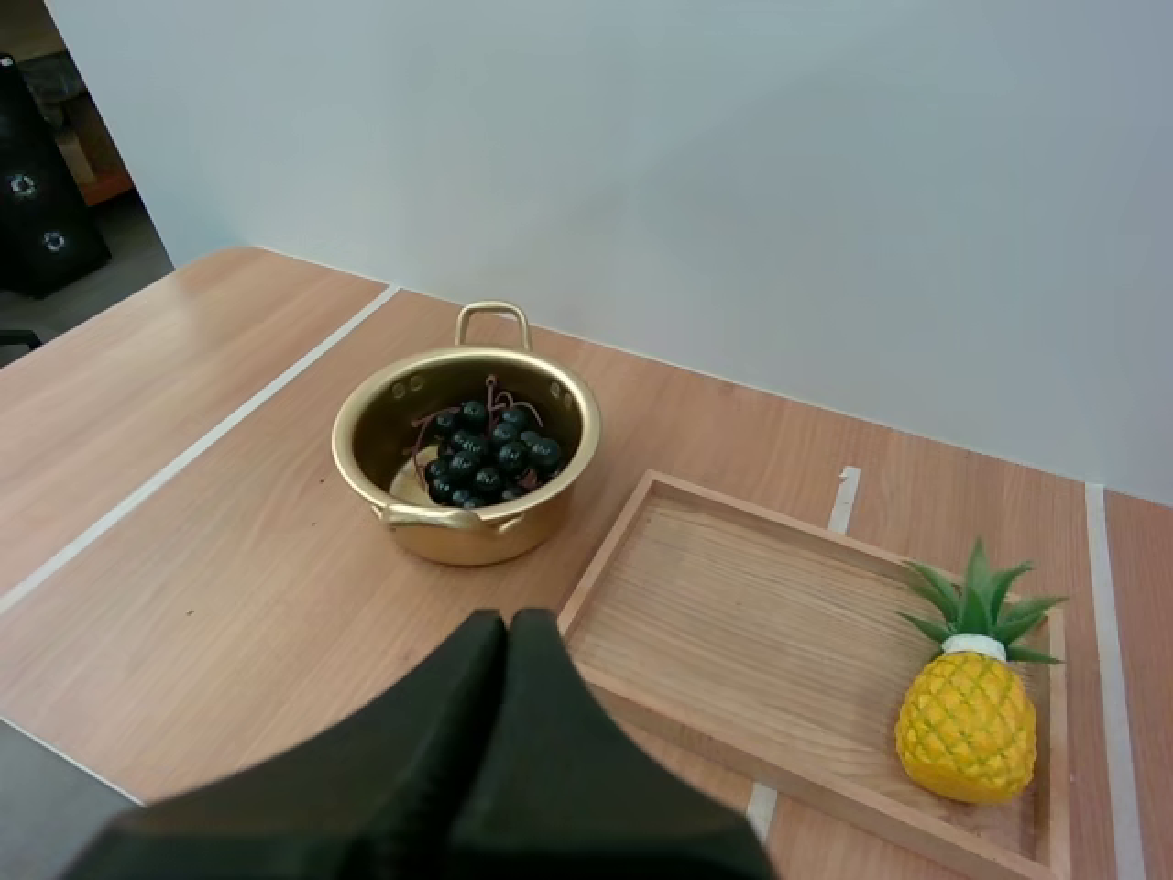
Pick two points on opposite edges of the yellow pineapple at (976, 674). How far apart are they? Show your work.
True size ~ 12.6 cm
Opposite edges: (969, 802), (984, 555)
Size in pixels = sqrt((984 - 969)**2 + (802 - 555)**2) = 247 px
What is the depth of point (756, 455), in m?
0.534
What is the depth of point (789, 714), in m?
0.377
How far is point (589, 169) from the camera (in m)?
0.529
